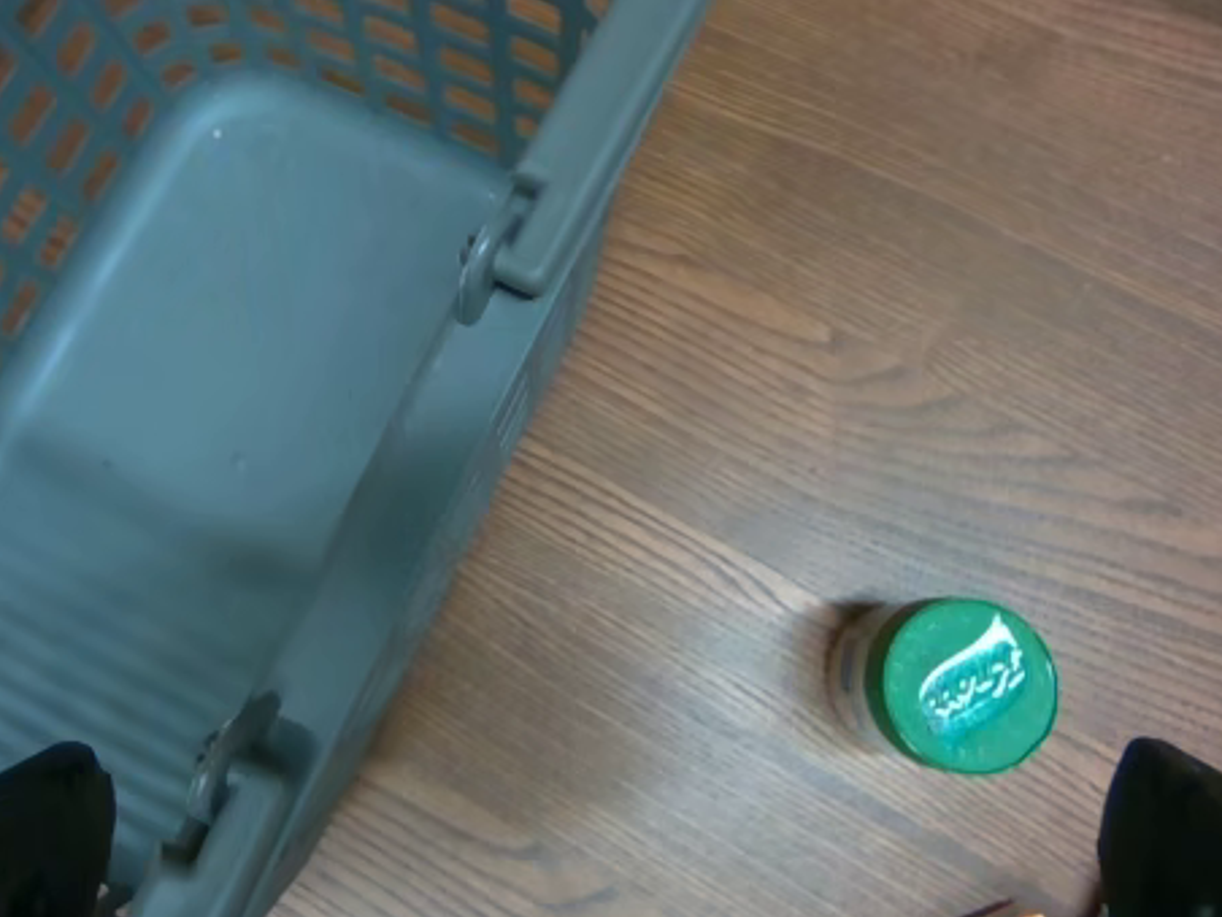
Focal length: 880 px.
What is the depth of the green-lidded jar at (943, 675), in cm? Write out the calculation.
True span ~ 6.2 cm
Edge pixels: (943, 599), (943, 769)
Apparent span = 769 - 599 = 170 px
Distance from the camera = focal length * true span / apparent span = 880 * 6.2 / 170 = 32.1 cm
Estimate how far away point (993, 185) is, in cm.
45.2
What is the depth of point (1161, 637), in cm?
40.9
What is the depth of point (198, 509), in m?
0.418
